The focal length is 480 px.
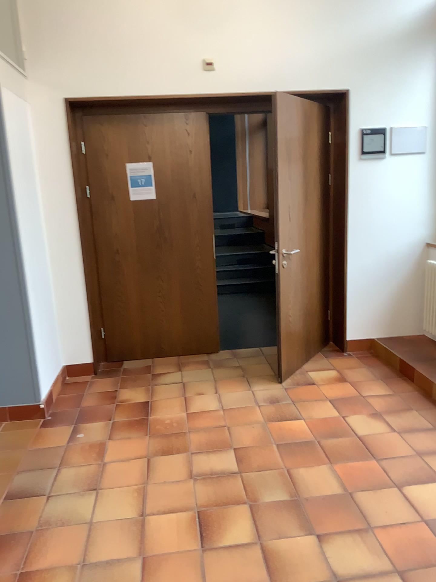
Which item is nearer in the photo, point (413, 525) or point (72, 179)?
point (413, 525)

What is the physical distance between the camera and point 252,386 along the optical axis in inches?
144

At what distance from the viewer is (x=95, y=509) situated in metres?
2.32

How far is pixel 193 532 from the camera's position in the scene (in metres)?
2.14

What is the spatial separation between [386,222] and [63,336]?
9.38ft

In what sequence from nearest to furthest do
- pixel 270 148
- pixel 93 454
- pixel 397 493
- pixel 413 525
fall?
1. pixel 413 525
2. pixel 397 493
3. pixel 93 454
4. pixel 270 148

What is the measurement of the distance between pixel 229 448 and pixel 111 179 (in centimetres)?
240

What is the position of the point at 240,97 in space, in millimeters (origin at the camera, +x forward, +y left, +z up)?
(3787, -186, 1469)

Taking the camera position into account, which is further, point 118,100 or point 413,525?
point 118,100

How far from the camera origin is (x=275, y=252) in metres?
3.58

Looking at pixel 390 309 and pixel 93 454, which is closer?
pixel 93 454

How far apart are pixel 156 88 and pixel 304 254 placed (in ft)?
5.78

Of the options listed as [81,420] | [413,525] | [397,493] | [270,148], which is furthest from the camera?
[270,148]

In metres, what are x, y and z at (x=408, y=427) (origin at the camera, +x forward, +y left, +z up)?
(2.94, -1.17, -0.87)

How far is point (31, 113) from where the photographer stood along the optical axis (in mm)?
3605

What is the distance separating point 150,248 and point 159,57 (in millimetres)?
1506

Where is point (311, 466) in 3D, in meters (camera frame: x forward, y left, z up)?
(2.59, -0.51, -0.98)

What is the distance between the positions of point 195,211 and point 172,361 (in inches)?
52.3

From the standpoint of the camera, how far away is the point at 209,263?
4.26 meters

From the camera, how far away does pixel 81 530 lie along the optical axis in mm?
2188

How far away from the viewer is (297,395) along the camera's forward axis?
346 cm

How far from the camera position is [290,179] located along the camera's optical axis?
3.56m

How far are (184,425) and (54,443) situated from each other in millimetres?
798
